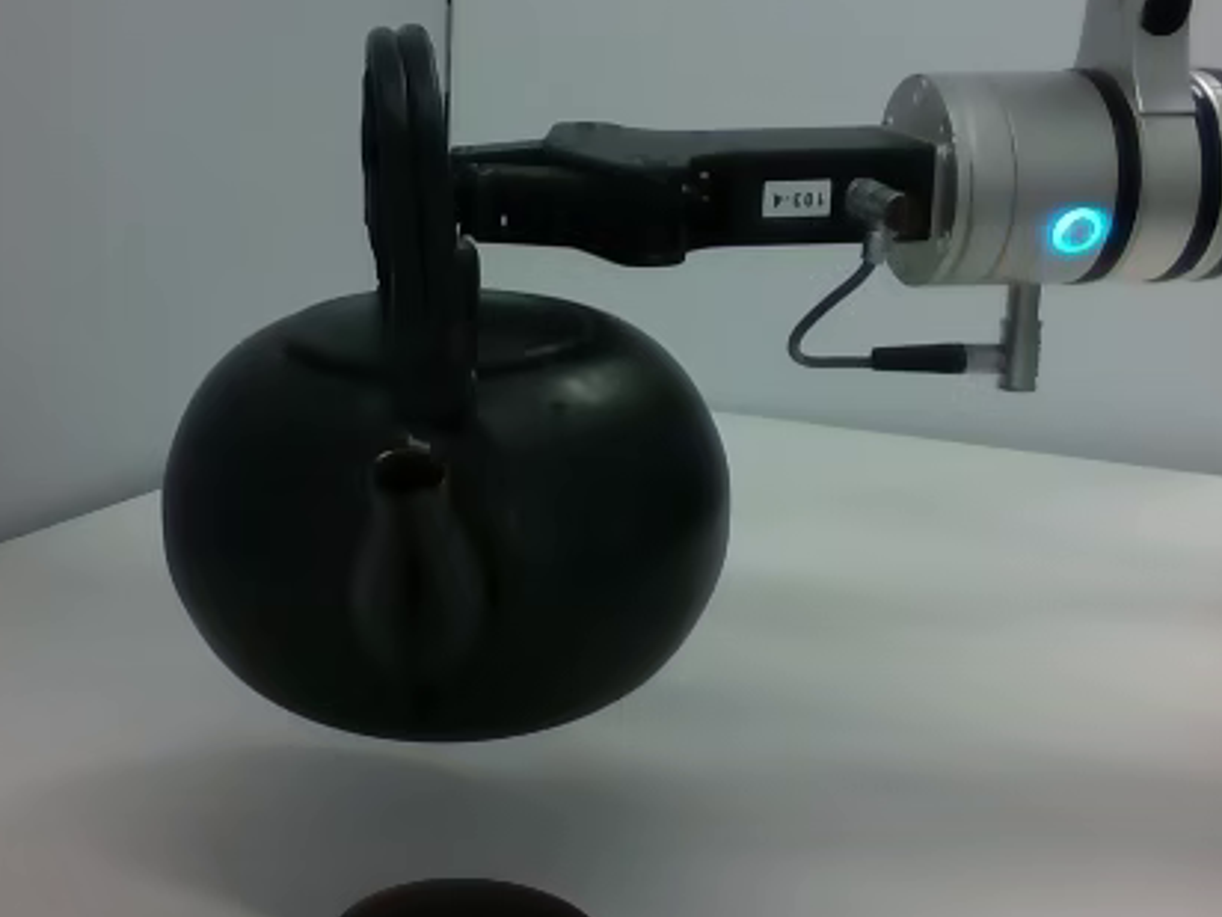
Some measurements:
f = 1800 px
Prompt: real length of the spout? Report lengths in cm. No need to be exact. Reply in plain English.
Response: Tip to tip, the spout measures about 5 centimetres.

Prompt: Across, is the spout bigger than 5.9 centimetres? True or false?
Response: false

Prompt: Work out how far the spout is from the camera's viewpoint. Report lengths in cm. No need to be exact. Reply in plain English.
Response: The picture puts the spout at a depth of 36 centimetres.

